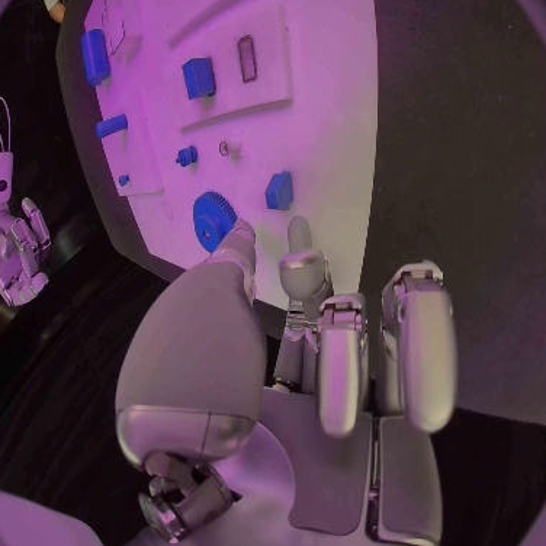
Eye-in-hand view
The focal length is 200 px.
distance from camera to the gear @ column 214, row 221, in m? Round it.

Estimated at 0.17 m.

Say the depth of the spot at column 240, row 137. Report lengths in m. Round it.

Roughly 0.14 m.

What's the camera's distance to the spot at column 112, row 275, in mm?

964 mm or so.

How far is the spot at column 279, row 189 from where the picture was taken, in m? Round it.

0.12 m or so.

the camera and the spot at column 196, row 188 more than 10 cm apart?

Yes

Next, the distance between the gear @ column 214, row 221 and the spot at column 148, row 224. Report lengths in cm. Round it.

Approximately 19 cm.

